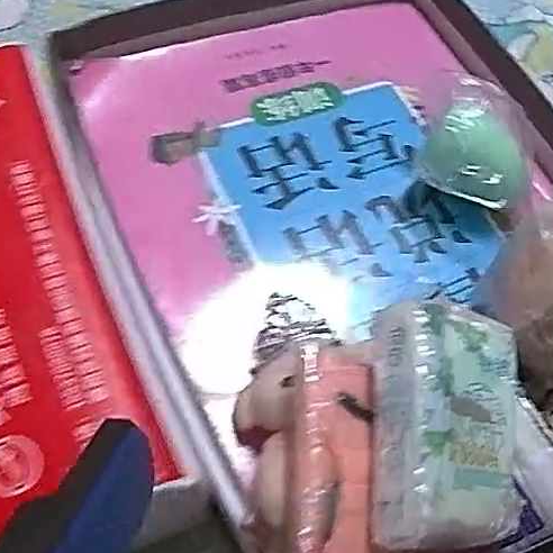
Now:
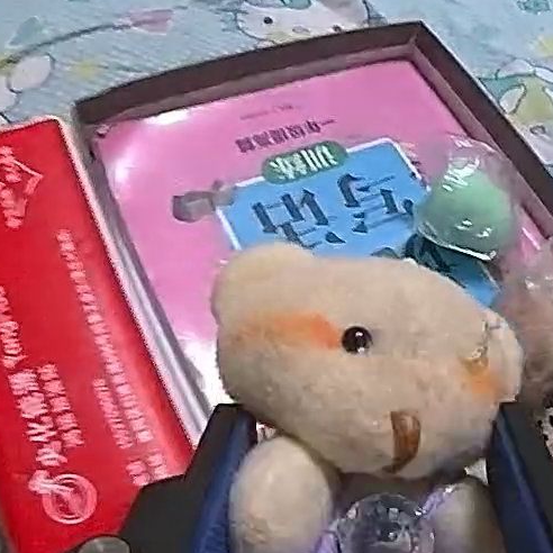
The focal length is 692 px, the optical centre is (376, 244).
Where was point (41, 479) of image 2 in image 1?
out of view
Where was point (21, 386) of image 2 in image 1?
out of view
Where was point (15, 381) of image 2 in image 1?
out of view
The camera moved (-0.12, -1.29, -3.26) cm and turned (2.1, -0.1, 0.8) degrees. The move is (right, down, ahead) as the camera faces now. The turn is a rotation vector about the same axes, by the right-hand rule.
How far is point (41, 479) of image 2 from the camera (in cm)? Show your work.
Same point in image 1: out of view, so can't triangulate
Depth ~ 19.0 cm
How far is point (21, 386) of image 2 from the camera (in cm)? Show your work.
Same point in image 1: out of view, so can't triangulate
Depth ~ 20.5 cm
